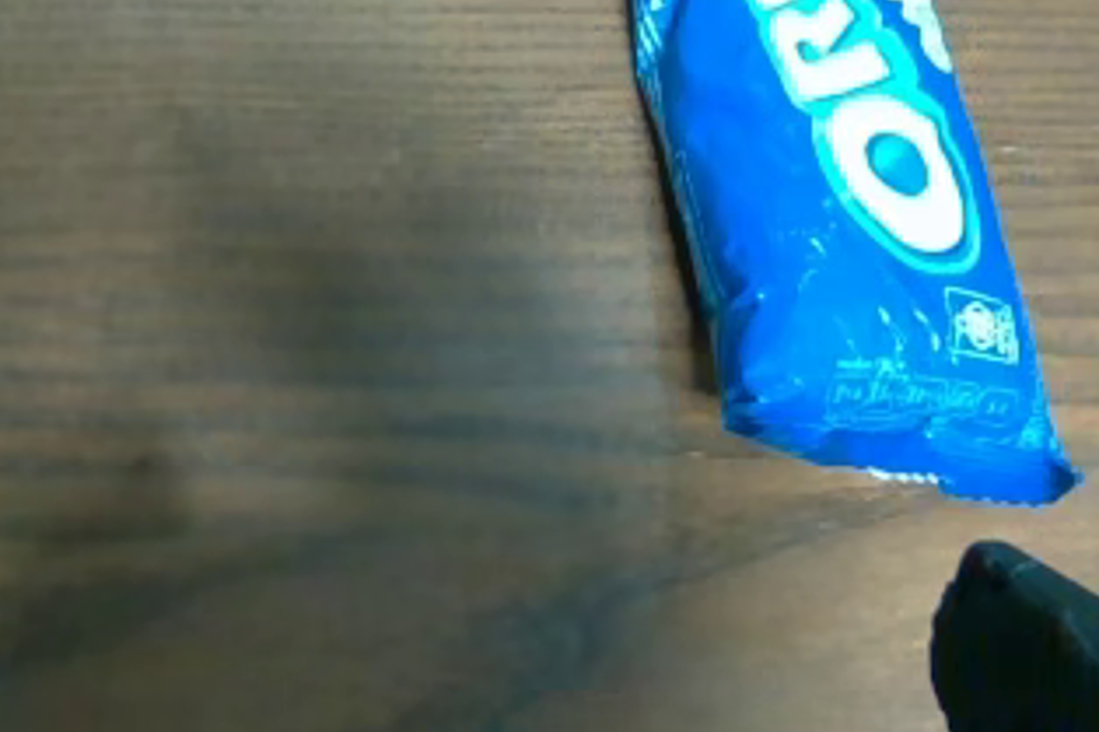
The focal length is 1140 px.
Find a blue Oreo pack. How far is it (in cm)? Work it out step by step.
Position in the image: (796, 75)
Opposite edges: (649, 99), (934, 14)
Size in the image = √((934 − 649)² + (99 − 14)²) = 297 px
Real size ≈ 5.1 cm
Depth = focal length × real size / size in the image = 1140 × 5.1 / 297 = 19.6 cm
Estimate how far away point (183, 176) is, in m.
0.204
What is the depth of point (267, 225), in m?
0.200
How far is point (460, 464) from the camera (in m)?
0.183
